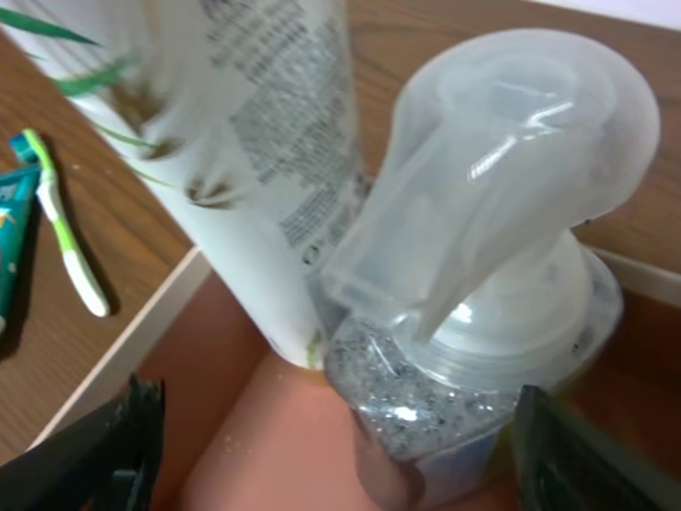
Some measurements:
Q1. Counting items across the picture from one side, which side, left or right, should you count from for the Pantene bottle at <207, 80> to be counted before the toothbrush at <27, 146>?
A1. Right

Q2. Reading across the image the way English is read, which one comes later, the Pantene bottle at <207, 80> or the toothbrush at <27, 146>?
A2. The Pantene bottle

